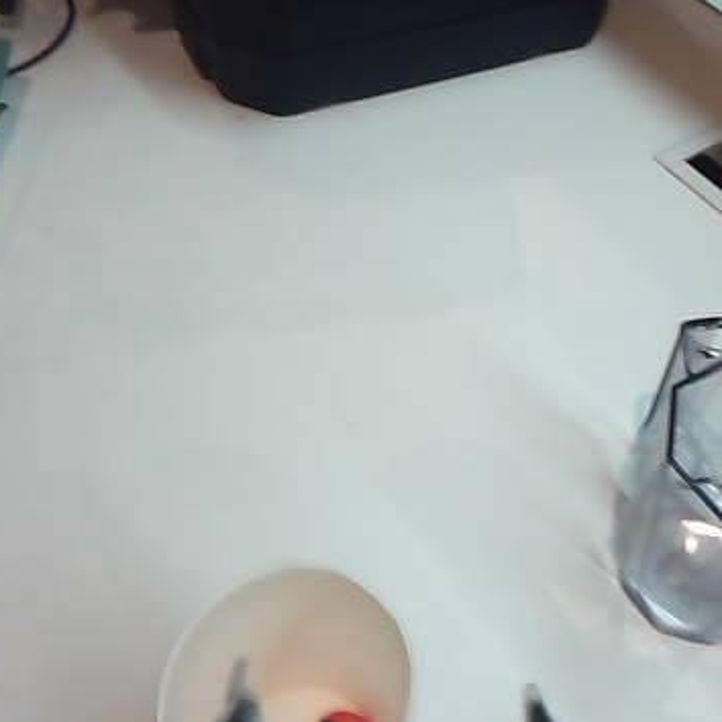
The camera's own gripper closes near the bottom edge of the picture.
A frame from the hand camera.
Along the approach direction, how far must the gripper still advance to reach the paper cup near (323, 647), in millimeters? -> Roughly 158 mm.
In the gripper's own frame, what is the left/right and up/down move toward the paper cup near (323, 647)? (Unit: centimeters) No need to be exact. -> Left: 5 cm, down: 17 cm.
